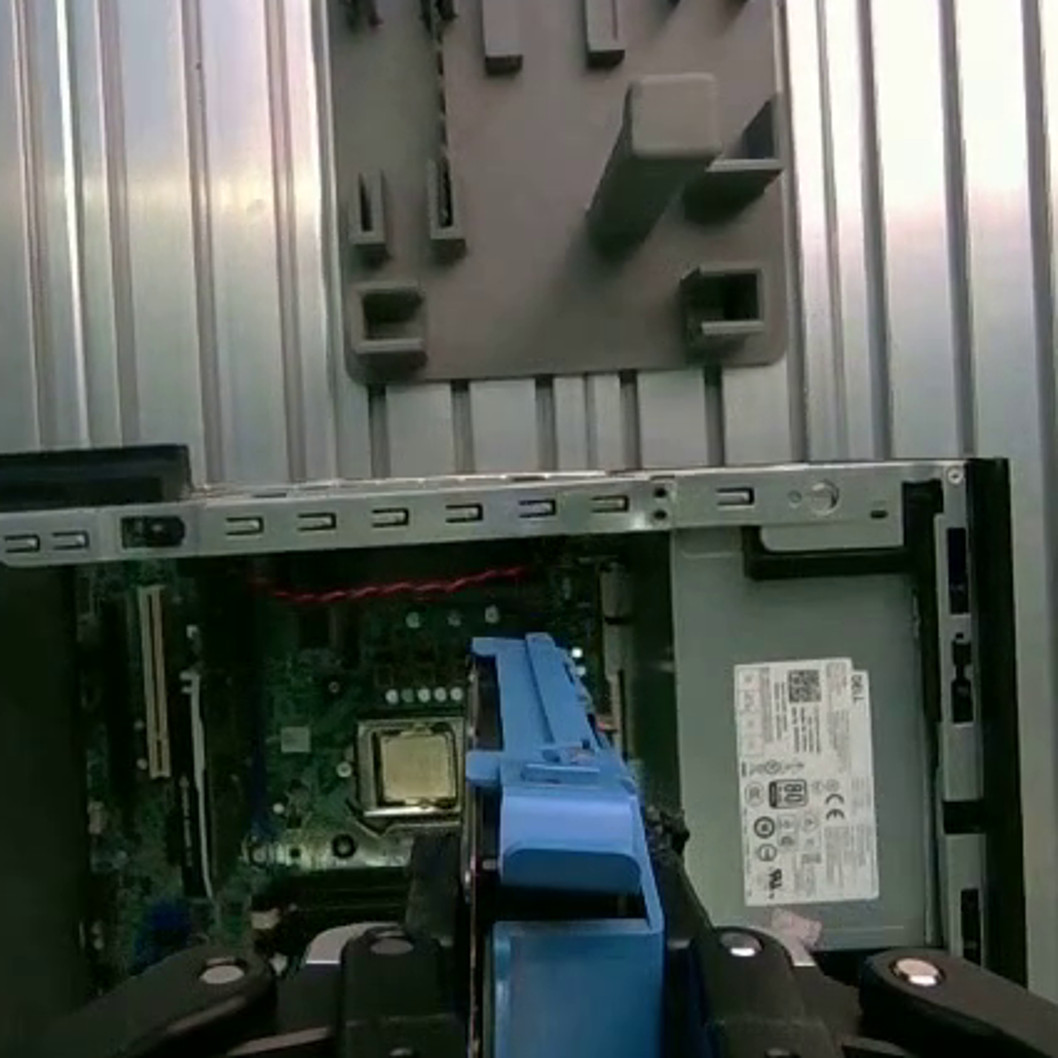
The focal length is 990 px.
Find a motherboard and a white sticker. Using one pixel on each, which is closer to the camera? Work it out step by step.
Motherboard: pixel (272, 708), depth ≈ 45.4 cm
White sticker: pixel (802, 713), depth ≈ 31.1 cm
Comparison: 31.1 < 45.4
Closer to the camera: white sticker
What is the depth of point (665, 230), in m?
0.46
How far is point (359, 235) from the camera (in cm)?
43.5
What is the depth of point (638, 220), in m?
0.43
